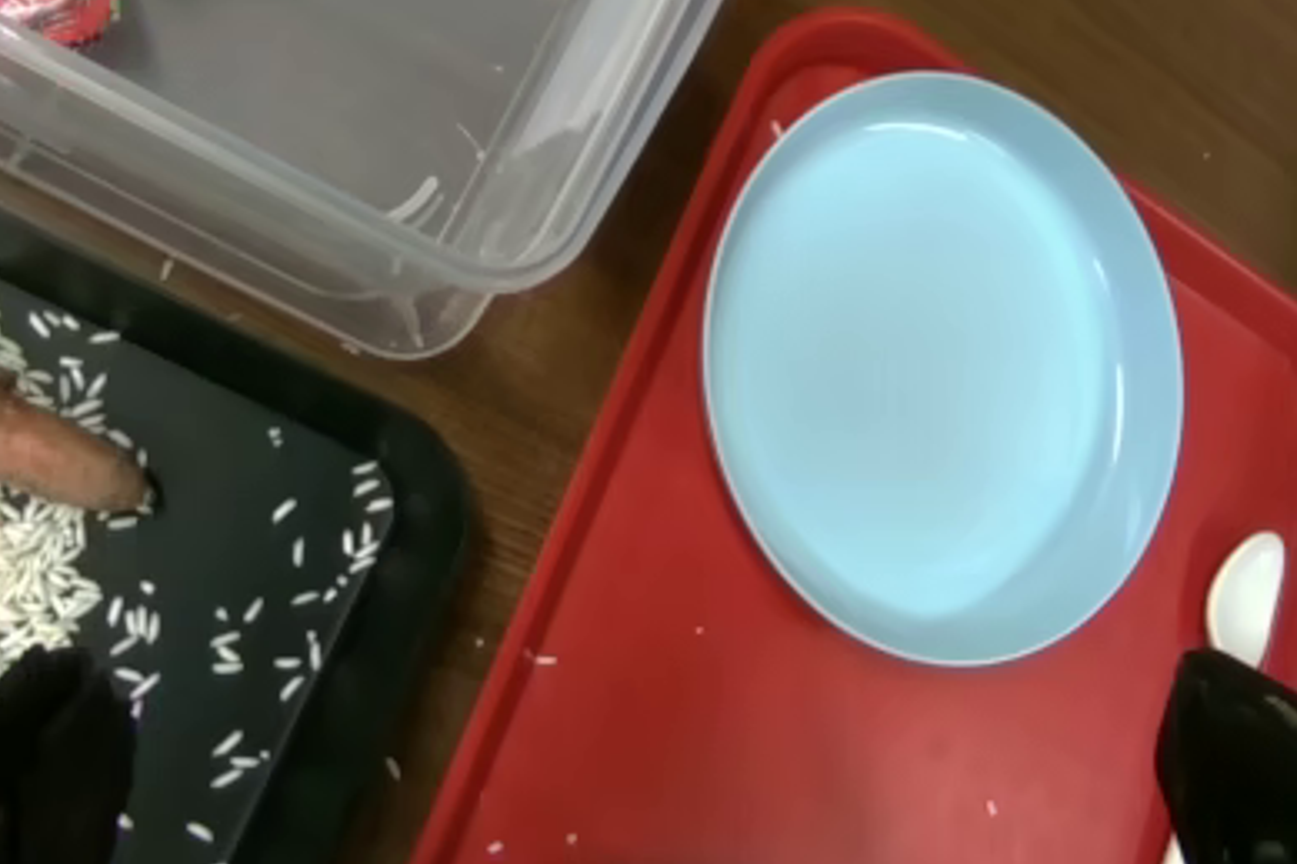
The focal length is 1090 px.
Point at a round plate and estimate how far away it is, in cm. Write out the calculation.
Position in the image: (945, 365)
Endpoints: (943, 75), (943, 662)
Apparent span = 662 - 75 = 587 px
True span: about 18.4 cm
Distance from the camera = focal length * true span / apparent span = 1090 * 18.4 / 587 = 34.2 cm
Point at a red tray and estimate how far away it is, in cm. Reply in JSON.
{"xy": [721, 768], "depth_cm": 30.9}
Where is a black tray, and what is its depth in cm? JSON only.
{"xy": [328, 755], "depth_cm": 26.5}
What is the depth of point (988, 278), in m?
0.364
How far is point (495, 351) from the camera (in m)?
0.302
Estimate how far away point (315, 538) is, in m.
0.274
